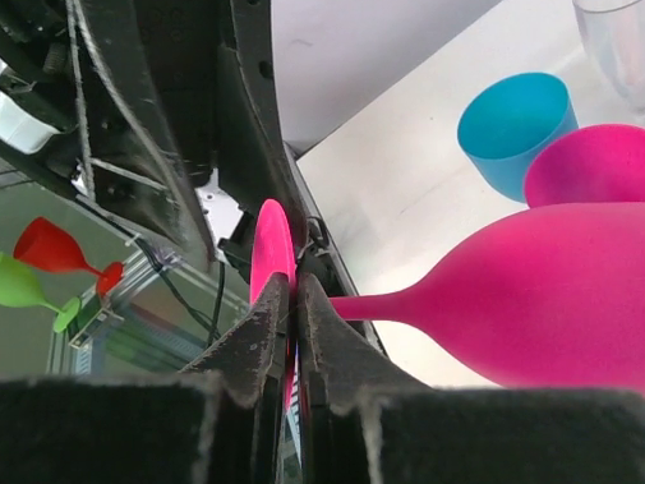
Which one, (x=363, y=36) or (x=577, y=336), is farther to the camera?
(x=363, y=36)

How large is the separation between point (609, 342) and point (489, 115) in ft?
0.945

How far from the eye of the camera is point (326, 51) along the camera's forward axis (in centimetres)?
75.1

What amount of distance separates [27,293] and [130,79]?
84.1 centimetres

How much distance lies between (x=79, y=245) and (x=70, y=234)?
31mm

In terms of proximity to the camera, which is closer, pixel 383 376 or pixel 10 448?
pixel 10 448

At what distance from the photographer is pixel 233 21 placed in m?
0.207

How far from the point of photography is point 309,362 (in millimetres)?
86

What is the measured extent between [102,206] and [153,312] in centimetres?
76.0

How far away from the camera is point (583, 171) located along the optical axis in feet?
1.176

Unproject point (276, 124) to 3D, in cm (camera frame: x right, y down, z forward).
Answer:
(-2.0, -5.0, 21.2)

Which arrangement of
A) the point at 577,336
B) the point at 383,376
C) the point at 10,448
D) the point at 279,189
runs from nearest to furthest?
the point at 10,448 → the point at 383,376 → the point at 577,336 → the point at 279,189

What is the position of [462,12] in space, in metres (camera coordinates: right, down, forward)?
(0.218, -0.358, 0.771)

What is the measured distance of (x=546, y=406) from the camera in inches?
1.37

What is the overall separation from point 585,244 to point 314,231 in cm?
47.9

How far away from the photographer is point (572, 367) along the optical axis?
16.8cm

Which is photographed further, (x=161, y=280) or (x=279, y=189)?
(x=161, y=280)

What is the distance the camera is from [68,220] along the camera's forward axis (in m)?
0.833

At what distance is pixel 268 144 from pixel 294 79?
59.8 cm

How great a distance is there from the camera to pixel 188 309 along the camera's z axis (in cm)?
89.7

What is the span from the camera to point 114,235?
879mm

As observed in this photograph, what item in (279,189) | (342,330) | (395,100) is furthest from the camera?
(395,100)

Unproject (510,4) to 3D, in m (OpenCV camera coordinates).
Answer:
(0.262, -0.333, 0.695)
